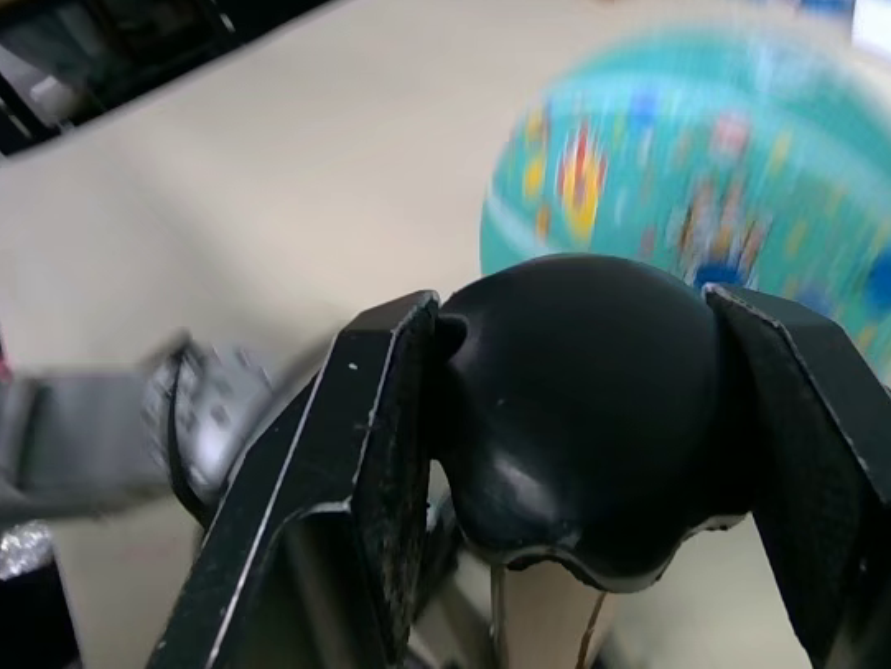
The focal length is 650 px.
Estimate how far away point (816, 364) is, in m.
0.07
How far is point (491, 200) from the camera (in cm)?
27.1
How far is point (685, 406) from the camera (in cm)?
7.7
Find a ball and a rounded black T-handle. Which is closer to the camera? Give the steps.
Ball: pixel (712, 157), depth: about 21.1 cm
Rounded black T-handle: pixel (587, 429), depth: about 7.4 cm
Comparison: 7.4 < 21.1
Closer: rounded black T-handle
